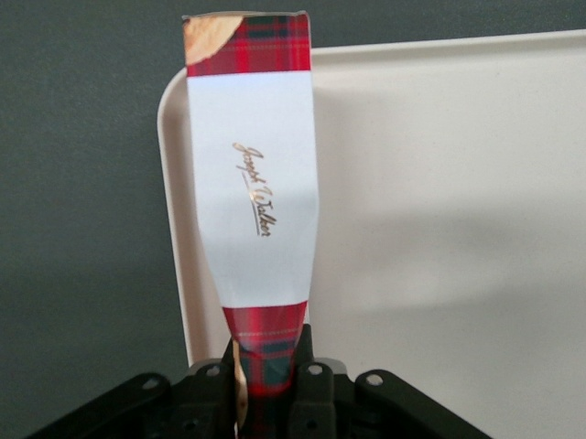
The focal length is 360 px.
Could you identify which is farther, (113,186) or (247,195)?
(113,186)

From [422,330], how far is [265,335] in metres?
0.129

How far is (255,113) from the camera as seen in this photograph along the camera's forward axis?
10.8 centimetres

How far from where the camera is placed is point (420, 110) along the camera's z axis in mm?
192

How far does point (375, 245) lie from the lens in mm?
204

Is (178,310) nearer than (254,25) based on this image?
No

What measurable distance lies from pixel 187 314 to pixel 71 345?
7.7cm

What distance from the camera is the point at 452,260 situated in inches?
8.10

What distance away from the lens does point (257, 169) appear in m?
0.110

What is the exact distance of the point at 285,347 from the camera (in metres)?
0.120

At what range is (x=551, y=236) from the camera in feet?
0.673

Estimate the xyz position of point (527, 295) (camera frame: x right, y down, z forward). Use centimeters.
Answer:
(13.9, 4.3, 21.0)

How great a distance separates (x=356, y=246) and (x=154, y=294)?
0.120 metres

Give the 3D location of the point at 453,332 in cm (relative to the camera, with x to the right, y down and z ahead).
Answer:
(9.5, 6.5, 21.3)

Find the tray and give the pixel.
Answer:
(439, 182)

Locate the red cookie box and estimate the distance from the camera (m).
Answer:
(255, 191), 0.111 m

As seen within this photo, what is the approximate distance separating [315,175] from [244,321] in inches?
2.13

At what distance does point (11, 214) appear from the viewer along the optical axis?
19.7 centimetres
